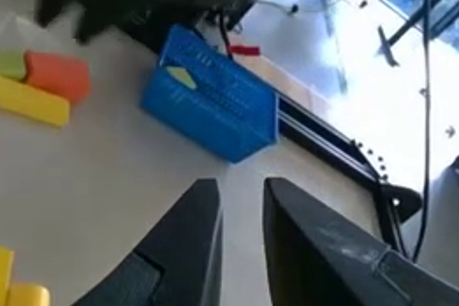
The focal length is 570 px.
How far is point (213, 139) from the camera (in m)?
0.61
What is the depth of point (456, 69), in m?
4.27
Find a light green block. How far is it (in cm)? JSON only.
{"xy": [4, 62], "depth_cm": 49.9}
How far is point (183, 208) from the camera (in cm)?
9.1
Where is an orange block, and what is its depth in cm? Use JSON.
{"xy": [55, 71], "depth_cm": 50.9}
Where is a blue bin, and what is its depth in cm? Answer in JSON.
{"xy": [192, 113], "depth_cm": 59.0}
